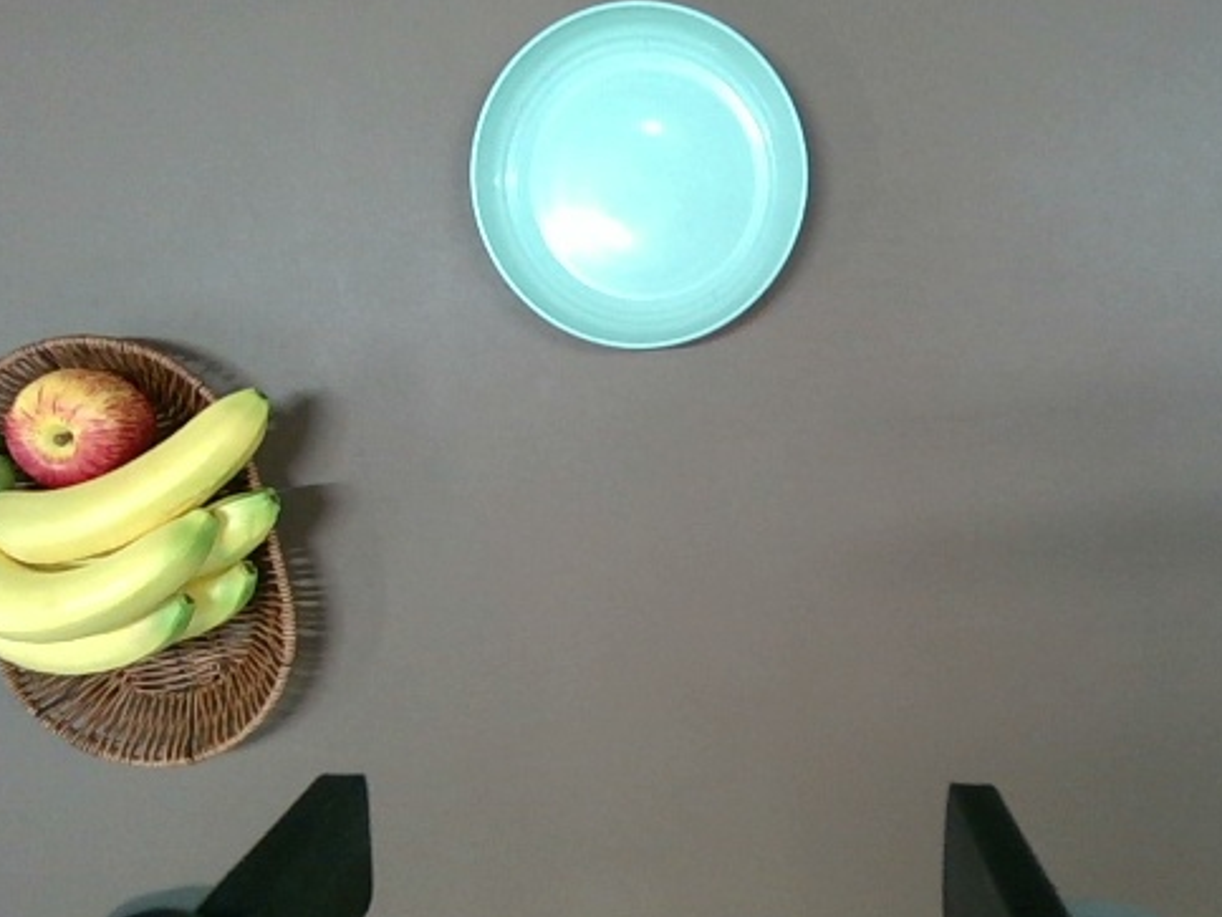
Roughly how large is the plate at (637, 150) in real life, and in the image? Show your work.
Real size ≈ 19.8 cm
Edges: (638, 1), (638, 347)
Size in the image = 347 − 1 = 346 px
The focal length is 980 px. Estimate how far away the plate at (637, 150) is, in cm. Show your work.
Depth = focal length × real size ÷ size in the image = 980 × 19.8 ÷ 346 = 56.1 cm
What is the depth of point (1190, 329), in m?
0.600
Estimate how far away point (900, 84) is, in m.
0.583
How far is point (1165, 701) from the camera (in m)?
0.638
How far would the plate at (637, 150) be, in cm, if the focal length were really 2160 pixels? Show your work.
Depth = focal length × real size ÷ size in the image = 2160 × 19.8 ÷ 346 = 123.6 cm
